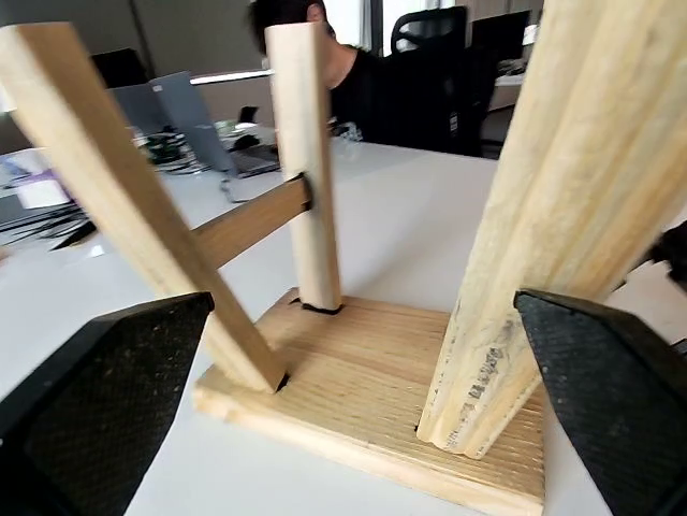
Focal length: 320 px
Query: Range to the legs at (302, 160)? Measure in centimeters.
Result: Its depth is about 21 cm.
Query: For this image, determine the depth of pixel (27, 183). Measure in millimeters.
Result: The camera is 660 mm from pixel (27, 183).
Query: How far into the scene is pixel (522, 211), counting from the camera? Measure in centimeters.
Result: The camera is 9 cm from pixel (522, 211).
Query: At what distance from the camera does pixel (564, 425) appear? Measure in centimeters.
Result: The depth is 8 cm.
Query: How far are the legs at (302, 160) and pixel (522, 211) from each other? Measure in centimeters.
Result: roughly 16 cm
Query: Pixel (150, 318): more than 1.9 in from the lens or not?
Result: Yes
